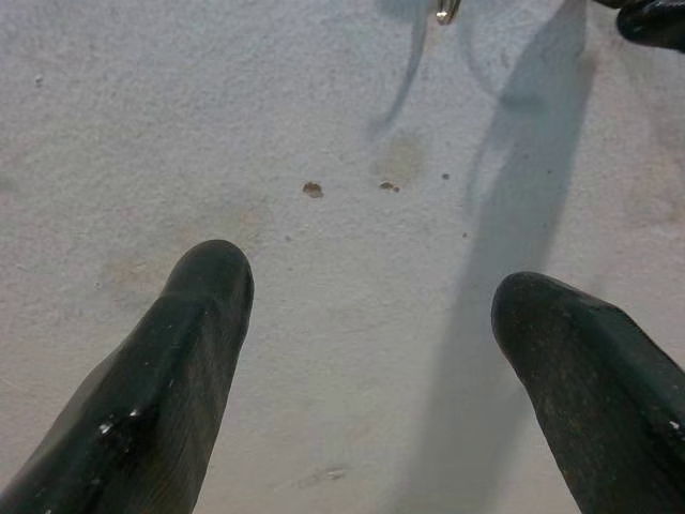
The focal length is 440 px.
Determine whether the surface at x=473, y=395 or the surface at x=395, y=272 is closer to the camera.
surface at x=395, y=272
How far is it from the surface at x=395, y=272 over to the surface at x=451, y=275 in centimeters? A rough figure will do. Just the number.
3
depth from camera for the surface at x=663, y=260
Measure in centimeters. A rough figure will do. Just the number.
26
